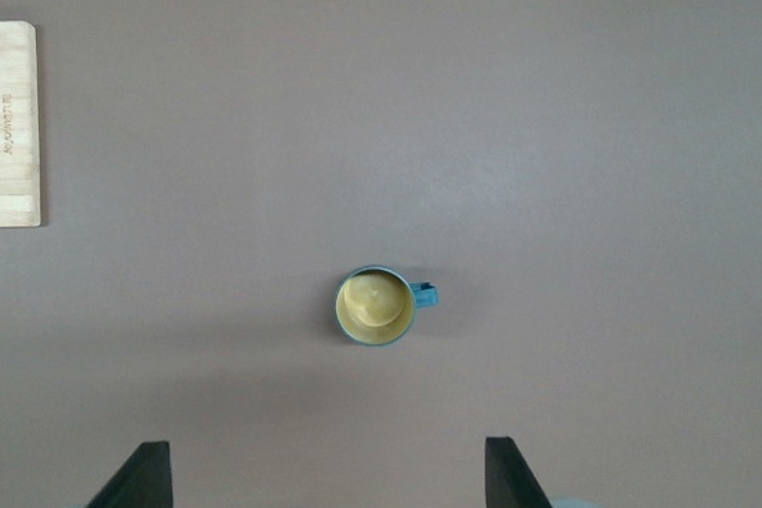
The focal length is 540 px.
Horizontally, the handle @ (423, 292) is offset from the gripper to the right.
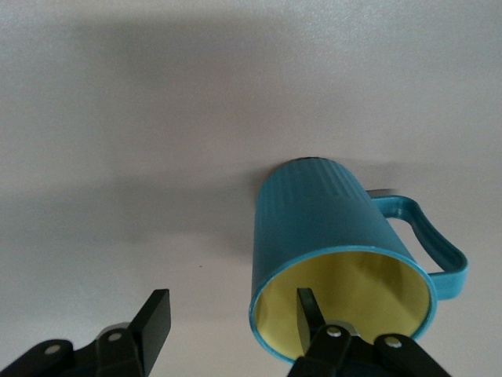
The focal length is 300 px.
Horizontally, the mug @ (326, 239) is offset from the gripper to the right.
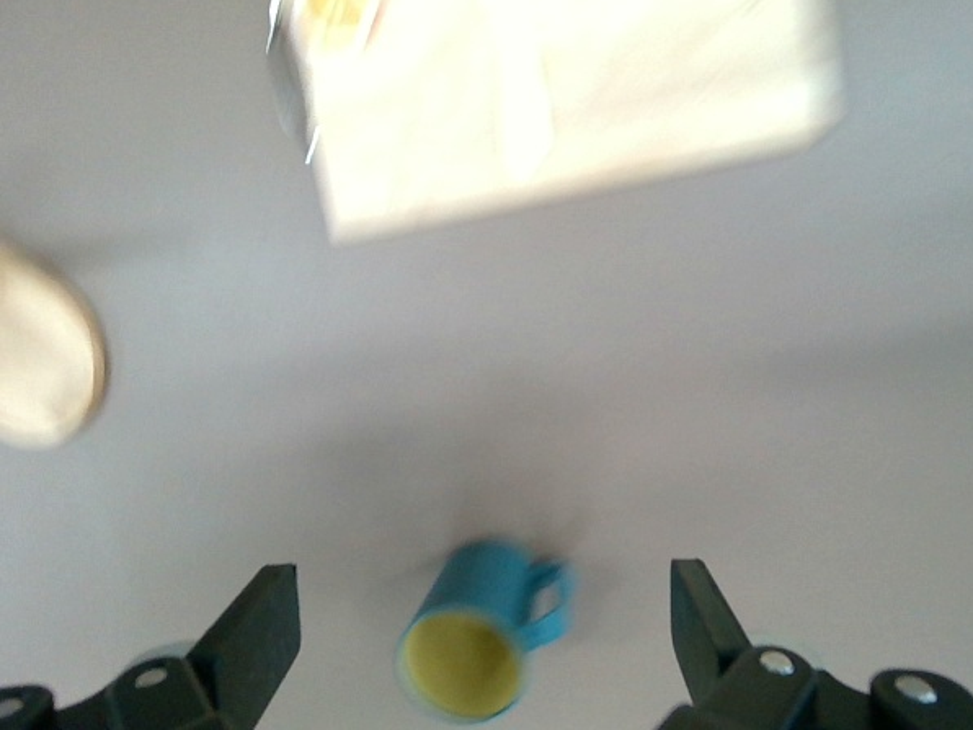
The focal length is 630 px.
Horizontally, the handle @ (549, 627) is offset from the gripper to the right.
